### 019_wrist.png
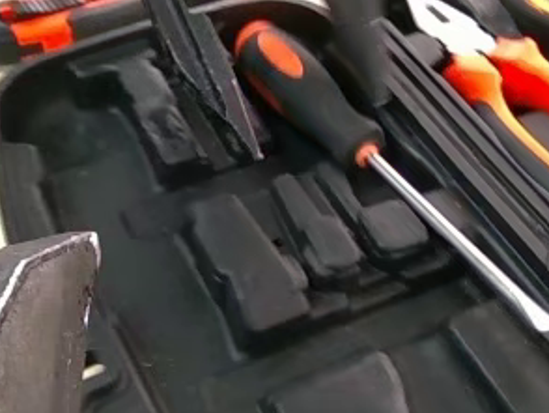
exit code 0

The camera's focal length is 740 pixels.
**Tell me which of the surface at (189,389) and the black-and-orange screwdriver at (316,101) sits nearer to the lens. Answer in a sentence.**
Between the black-and-orange screwdriver at (316,101) and the surface at (189,389), the nearer to the camera turns out to be the surface at (189,389).

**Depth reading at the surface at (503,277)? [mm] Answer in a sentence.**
The estimated depth of the surface at (503,277) from the camera is 226 millimeters.

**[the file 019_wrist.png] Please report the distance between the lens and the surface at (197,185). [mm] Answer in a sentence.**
The camera sees the surface at (197,185) at a depth of 267 millimeters.

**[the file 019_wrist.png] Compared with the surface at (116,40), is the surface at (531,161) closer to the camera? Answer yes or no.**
yes

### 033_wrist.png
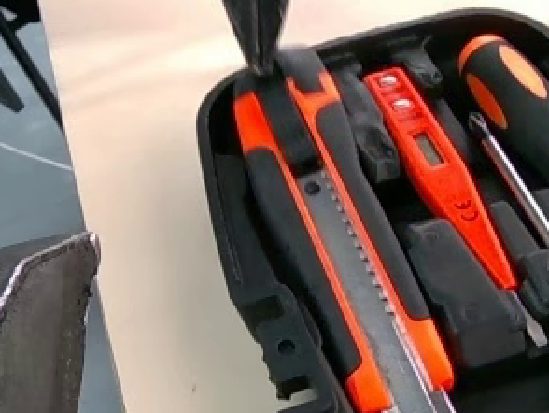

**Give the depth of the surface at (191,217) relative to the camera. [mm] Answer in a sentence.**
From where the picture was taken, the surface at (191,217) is about 275 millimeters away.

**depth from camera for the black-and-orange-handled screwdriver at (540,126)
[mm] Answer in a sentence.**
The range from the camera to the black-and-orange-handled screwdriver at (540,126) is 252 millimeters.

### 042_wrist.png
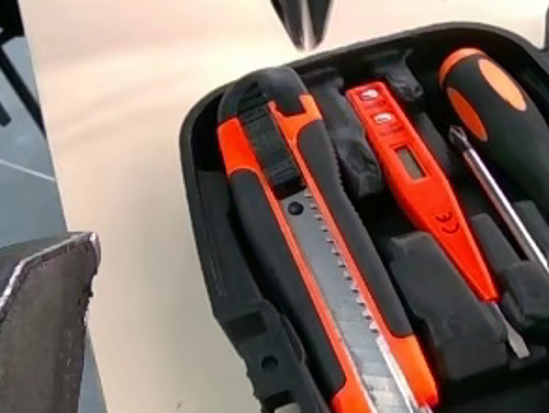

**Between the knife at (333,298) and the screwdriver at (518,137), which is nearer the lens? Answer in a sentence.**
Of the screwdriver at (518,137) and the knife at (333,298), the camera is closer to the knife.

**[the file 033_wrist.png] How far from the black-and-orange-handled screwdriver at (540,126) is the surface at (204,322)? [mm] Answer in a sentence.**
The actual distance between the surface at (204,322) and the black-and-orange-handled screwdriver at (540,126) is close to 131 millimeters.

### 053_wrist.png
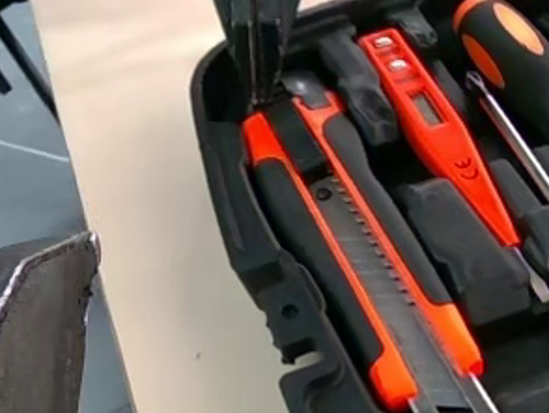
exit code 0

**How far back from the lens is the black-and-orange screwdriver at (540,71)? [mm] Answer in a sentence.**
From the lens, the black-and-orange screwdriver at (540,71) is about 252 millimeters away.

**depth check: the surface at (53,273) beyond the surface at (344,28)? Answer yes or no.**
no

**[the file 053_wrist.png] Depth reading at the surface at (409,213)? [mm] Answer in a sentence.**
Looking through the camera, the surface at (409,213) is about 225 millimeters away.

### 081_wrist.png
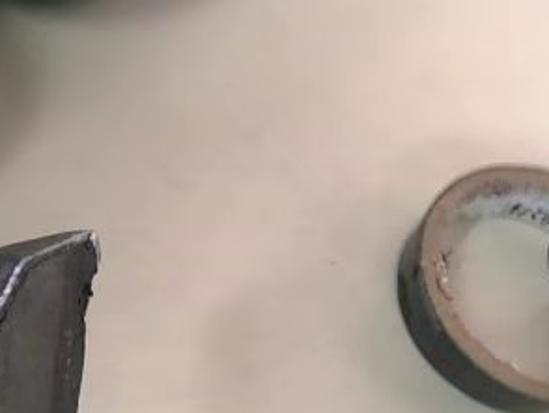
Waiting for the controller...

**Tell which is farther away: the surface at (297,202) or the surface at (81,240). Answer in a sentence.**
Ranking the surface at (297,202) and the surface at (81,240) by depth, the farther comes out as the surface at (297,202).

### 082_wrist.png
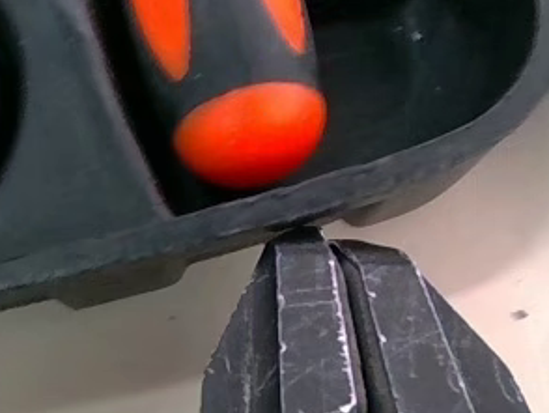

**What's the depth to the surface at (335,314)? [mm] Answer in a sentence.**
The surface at (335,314) sits 74 millimeters from the camera.

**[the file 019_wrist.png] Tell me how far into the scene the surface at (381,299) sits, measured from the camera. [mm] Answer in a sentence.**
From the lens, the surface at (381,299) is about 230 millimeters away.

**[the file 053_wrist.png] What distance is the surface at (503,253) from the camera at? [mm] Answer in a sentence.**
The depth at the surface at (503,253) is 212 millimeters.

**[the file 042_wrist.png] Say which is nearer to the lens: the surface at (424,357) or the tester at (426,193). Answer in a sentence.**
Out of the surface at (424,357) and the tester at (426,193), closest to the camera is the surface at (424,357).

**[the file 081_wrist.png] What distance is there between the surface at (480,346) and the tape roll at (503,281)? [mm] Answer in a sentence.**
The direct distance between the surface at (480,346) and the tape roll at (503,281) works out to 19 millimeters.

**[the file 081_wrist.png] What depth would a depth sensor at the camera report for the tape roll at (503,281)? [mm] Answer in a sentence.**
The tape roll at (503,281) is at a depth of 150 millimeters.

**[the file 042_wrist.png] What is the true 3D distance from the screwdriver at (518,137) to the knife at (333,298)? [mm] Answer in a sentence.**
The real-world distance between the screwdriver at (518,137) and the knife at (333,298) is approximately 91 millimeters.

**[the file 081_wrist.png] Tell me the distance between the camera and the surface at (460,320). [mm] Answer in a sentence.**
Along the camera's viewing axis, the surface at (460,320) is 140 millimeters out.

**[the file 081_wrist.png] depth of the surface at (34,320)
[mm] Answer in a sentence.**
The surface at (34,320) appears at a camera distance of 77 millimeters.

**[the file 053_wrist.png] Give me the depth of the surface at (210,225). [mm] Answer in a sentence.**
The photo places the surface at (210,225) at a depth of 258 millimeters.

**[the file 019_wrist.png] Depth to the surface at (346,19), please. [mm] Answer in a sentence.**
The distance from the camera to the surface at (346,19) is 268 millimeters.

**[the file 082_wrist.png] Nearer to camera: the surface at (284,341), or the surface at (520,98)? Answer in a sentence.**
Between the surface at (284,341) and the surface at (520,98), the one that comes first in depth is the surface at (284,341).

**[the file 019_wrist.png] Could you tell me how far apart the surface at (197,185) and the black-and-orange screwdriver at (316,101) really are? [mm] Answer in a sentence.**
The surface at (197,185) and the black-and-orange screwdriver at (316,101) sit about 53 millimeters from each other.

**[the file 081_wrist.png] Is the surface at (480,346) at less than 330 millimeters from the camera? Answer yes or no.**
yes

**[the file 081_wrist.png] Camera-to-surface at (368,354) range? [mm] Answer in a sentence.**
The depth of the surface at (368,354) is 146 millimeters.

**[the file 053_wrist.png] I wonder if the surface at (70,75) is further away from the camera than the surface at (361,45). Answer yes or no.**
yes

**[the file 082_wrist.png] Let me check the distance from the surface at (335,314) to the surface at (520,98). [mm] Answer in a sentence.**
The surface at (335,314) and the surface at (520,98) sit about 46 millimeters from each other.

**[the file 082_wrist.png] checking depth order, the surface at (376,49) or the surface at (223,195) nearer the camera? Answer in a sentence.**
Of the surface at (376,49) and the surface at (223,195), the lower depth value goes to the surface at (223,195).

